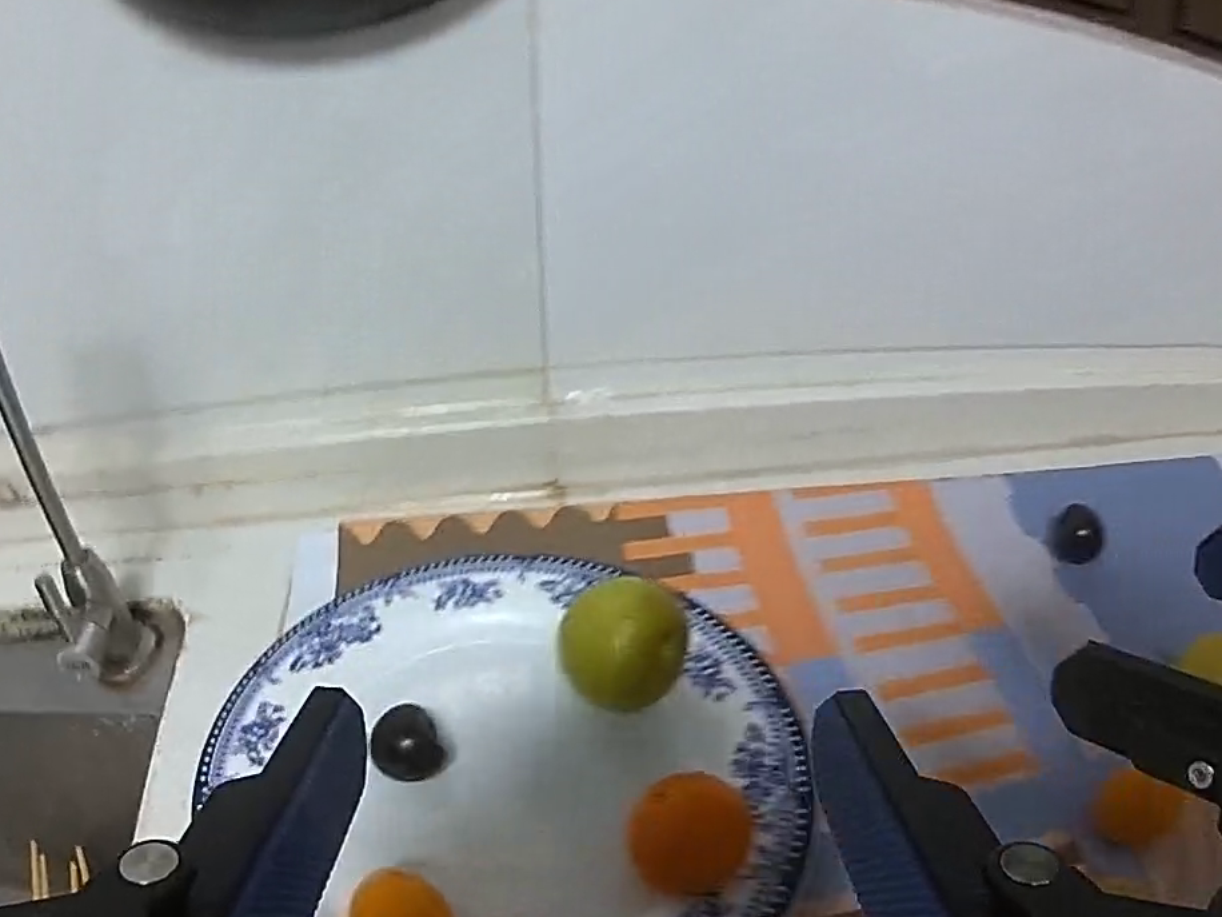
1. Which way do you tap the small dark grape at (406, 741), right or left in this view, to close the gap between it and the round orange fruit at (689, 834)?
right
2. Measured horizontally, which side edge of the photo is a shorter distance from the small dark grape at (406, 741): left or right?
left
